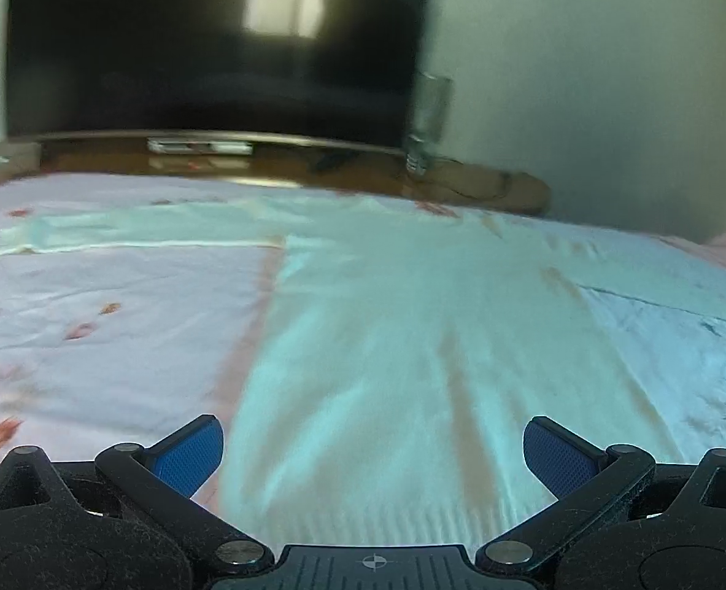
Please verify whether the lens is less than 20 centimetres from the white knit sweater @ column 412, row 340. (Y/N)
N
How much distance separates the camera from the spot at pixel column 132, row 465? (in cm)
8.5 centimetres
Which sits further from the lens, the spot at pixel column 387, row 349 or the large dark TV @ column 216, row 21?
the large dark TV @ column 216, row 21
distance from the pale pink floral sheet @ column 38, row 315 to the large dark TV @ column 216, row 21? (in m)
0.917 metres
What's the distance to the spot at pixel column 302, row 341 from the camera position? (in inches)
12.5 inches
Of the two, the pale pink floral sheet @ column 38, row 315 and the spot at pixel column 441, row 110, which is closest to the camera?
the pale pink floral sheet @ column 38, row 315
